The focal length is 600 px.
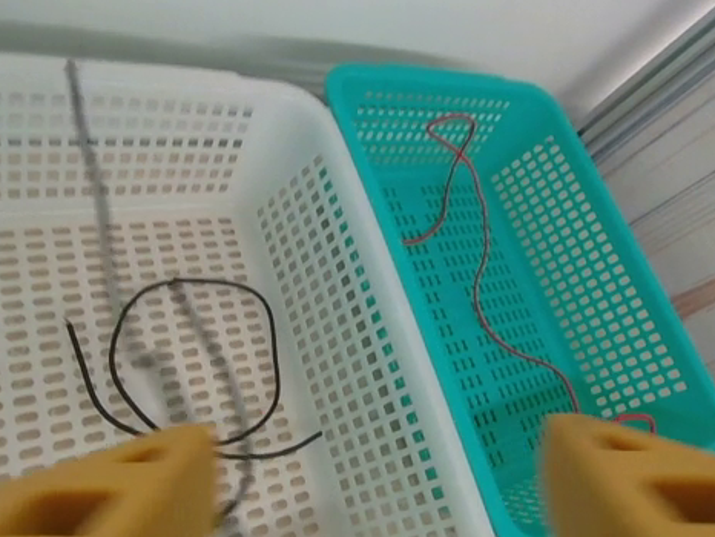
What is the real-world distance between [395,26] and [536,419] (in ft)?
1.230

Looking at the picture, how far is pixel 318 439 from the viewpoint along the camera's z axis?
398mm

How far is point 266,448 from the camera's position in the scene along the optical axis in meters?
0.386

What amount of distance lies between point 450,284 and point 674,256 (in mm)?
372

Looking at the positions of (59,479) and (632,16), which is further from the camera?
(632,16)

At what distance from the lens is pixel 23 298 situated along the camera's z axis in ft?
1.167

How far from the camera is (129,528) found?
6.8cm

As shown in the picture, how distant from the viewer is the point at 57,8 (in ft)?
1.381

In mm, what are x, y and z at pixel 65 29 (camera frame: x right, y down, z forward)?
(-220, -179, 439)

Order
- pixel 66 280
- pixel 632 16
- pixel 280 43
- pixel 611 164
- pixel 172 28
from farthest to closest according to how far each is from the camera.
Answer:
pixel 611 164
pixel 632 16
pixel 280 43
pixel 172 28
pixel 66 280

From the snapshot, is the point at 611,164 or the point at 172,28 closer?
the point at 172,28

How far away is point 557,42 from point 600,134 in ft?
0.531

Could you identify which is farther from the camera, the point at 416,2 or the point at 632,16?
the point at 632,16

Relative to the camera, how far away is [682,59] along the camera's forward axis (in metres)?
0.664

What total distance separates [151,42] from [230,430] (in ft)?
1.023

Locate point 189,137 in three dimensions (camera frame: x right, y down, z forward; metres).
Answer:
(-0.110, -0.087, 0.391)

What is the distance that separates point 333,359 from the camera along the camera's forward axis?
392 millimetres

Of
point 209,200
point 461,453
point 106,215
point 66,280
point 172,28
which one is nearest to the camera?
point 461,453

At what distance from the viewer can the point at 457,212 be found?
57.7cm

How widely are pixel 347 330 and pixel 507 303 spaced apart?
0.222 metres

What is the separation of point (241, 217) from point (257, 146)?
0.194ft

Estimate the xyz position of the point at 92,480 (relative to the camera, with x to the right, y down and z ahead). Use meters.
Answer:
(-0.032, 0.026, 0.075)

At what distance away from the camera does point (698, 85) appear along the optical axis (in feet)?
2.210
